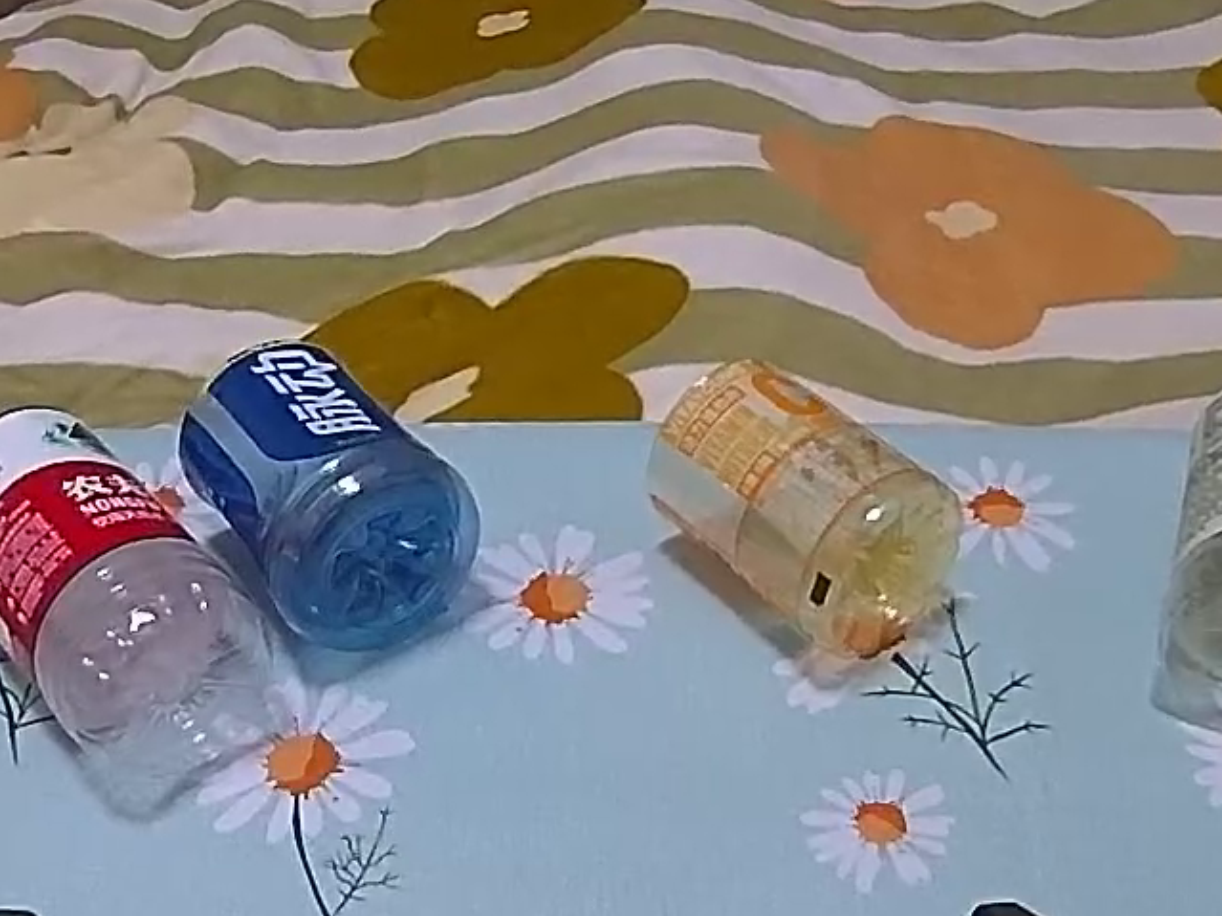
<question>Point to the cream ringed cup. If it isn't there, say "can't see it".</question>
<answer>can't see it</answer>
<question>Locate a flowered quilt and estimate the distance from the camera (inches). If it isn't there, say "can't see it".</question>
<answer>[913, 173], 38 in</answer>
